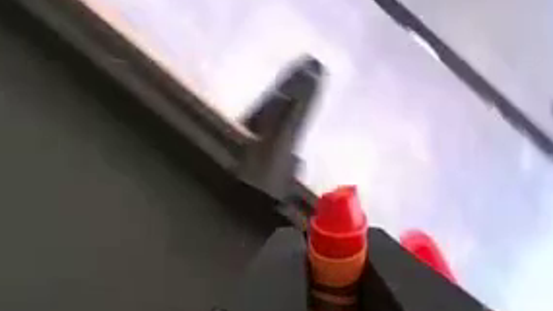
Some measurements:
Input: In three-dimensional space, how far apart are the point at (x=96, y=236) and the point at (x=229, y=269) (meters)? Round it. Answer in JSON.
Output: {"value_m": 0.06}
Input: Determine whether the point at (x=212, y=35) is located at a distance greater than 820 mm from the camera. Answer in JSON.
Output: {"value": true}
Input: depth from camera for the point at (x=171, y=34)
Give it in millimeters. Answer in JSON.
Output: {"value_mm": 1370}
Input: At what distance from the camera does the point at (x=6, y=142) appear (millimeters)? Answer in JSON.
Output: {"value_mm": 252}
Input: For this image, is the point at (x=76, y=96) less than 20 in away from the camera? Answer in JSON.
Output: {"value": true}
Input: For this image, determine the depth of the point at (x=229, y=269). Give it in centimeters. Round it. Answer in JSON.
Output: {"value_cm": 28}
